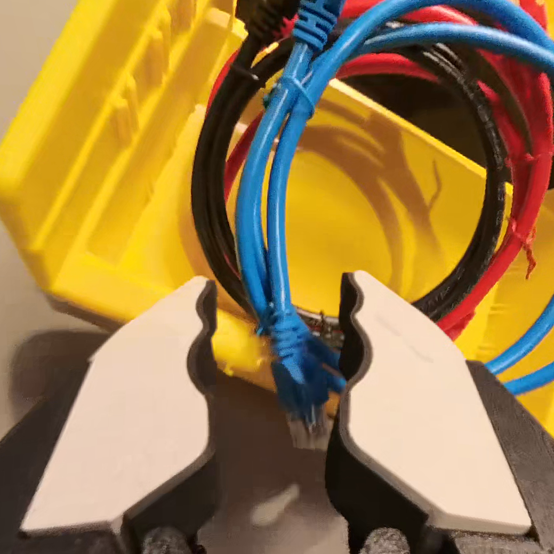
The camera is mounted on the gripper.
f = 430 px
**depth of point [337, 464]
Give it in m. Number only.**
0.075

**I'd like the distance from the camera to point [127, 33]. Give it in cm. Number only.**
11.4

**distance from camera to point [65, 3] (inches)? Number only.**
7.8

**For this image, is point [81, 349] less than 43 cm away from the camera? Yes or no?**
yes

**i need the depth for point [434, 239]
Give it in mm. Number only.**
228

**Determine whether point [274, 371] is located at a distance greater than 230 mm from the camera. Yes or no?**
no

